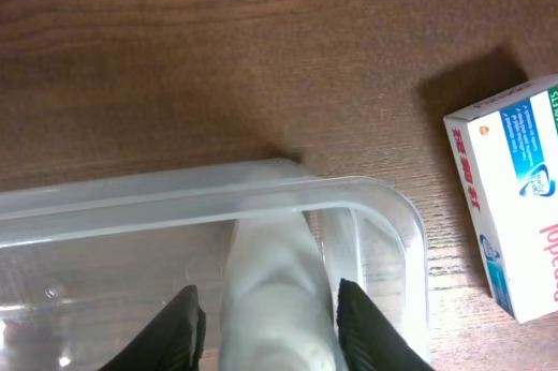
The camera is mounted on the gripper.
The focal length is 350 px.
<question>What's the fingertip-to-target distance if the target is the box at (516, 138)?</question>
<answer>approximately 5.9 inches</answer>
<question>Ignoring left-right and up-down, how far ahead of the fingers along the tool axis is the container at (54, 264)?</question>
<answer>approximately 3.3 inches</answer>
<question>Estimate the left/right move needed to align the gripper with the container at (54, 264).</question>
<answer>left 4.4 inches</answer>
